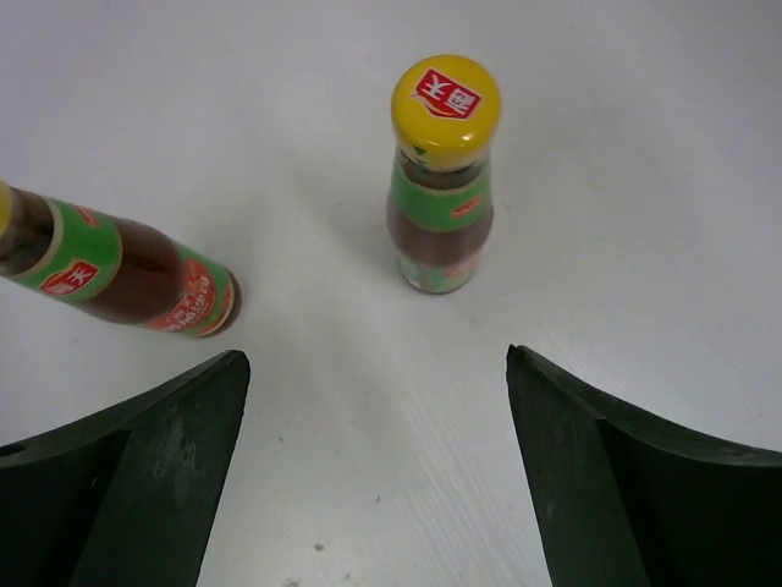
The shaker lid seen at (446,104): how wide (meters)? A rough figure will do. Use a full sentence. The true width of the shaker lid seen at (446,104) is 0.03 m.
